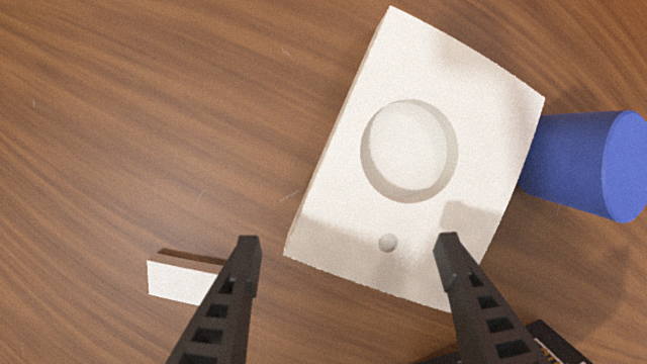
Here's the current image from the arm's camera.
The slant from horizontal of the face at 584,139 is 90 deg.
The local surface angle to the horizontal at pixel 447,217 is 0 deg.
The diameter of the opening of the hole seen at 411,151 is 0.04 metres.
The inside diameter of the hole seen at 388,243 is 0.01 metres.
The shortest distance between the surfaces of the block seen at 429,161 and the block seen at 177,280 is 0.03 metres.
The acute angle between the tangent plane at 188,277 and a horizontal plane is 0 deg.
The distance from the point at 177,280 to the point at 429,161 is 0.14 metres.
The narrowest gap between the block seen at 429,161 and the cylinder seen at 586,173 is 0.01 metres.
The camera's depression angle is 82 deg.
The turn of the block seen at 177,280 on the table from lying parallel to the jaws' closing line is 8 deg.
